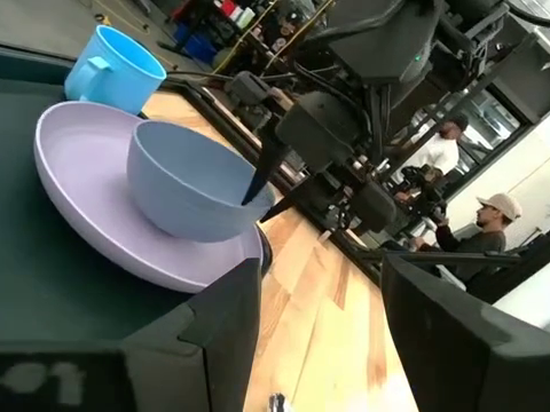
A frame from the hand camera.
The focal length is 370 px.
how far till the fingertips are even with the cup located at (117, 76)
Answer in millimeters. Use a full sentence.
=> Depth-wise, along the approach, the cup located at (117, 76) lies in front of the fingers by 317 millimeters.
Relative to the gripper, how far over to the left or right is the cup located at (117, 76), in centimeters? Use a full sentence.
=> In the left-right direction, the cup located at (117, 76) is displaced from the claw by 20 centimeters left.
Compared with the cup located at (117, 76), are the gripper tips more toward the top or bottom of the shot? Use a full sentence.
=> The gripper tips are closer to the bottom edge than the cup located at (117, 76).
